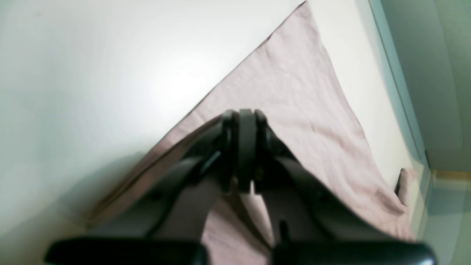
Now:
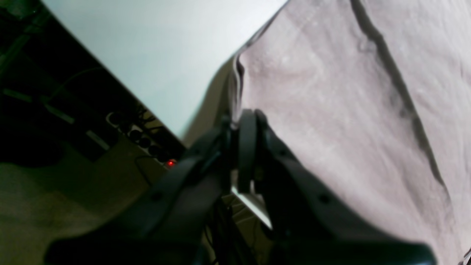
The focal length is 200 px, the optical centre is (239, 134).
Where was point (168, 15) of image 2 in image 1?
out of view
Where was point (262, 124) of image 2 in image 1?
on the gripper
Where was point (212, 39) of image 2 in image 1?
out of view
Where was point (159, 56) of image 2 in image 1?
out of view
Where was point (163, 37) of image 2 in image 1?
out of view
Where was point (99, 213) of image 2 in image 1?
out of view
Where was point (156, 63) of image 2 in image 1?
out of view
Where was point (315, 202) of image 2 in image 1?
on the gripper
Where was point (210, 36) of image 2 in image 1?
out of view
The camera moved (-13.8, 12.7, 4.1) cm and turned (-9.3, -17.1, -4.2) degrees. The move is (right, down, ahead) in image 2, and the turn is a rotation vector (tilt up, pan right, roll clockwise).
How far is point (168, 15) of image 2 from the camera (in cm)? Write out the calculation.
Same point in image 1: out of view, so can't triangulate
Depth by eye ≈ 11.7 cm
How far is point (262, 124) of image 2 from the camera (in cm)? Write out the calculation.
Same point in image 1: it moves with the camera, so can't triangulate
Depth by eye ≈ 10.2 cm
